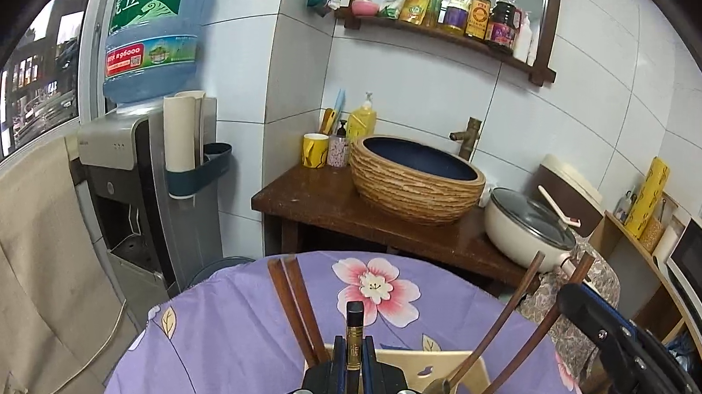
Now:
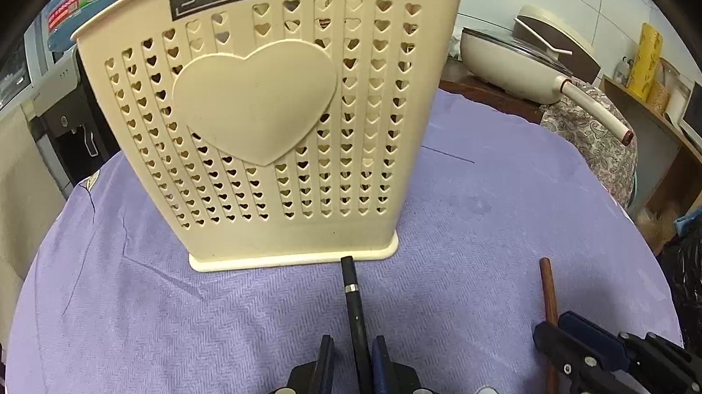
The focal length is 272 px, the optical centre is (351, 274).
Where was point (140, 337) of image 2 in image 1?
out of view
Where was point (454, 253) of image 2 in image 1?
out of view
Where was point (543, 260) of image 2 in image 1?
out of view
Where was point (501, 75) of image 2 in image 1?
[512, 250]
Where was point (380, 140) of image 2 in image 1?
out of view
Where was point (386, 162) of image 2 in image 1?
out of view
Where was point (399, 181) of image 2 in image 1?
out of view
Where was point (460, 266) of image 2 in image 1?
out of view
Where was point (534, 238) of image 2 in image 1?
out of view
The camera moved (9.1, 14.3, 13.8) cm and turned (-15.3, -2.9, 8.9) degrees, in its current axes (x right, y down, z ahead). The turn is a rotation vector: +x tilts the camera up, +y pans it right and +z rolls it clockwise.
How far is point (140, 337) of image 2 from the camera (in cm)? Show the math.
Same point in image 1: out of view, so can't triangulate
Estimated depth ≈ 12.3 cm
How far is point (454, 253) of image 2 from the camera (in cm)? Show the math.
Same point in image 1: out of view, so can't triangulate
Estimated depth ≈ 16.4 cm
